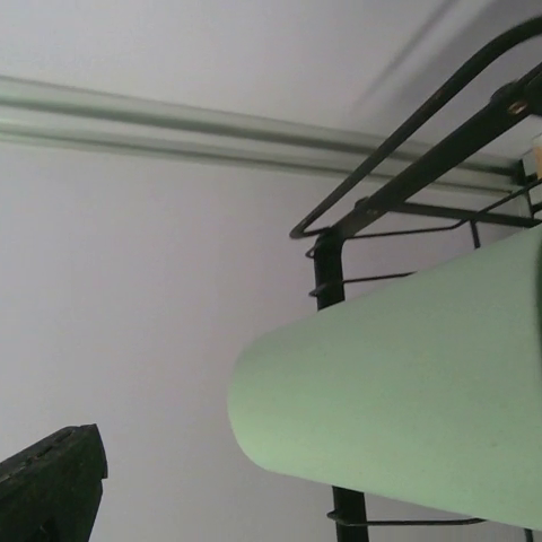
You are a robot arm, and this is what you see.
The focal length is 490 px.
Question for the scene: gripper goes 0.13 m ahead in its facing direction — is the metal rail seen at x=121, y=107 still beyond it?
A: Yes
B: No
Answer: A
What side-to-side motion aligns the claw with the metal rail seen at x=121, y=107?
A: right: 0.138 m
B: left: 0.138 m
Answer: B
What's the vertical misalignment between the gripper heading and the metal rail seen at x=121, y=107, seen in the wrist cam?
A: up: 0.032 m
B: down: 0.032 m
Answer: A
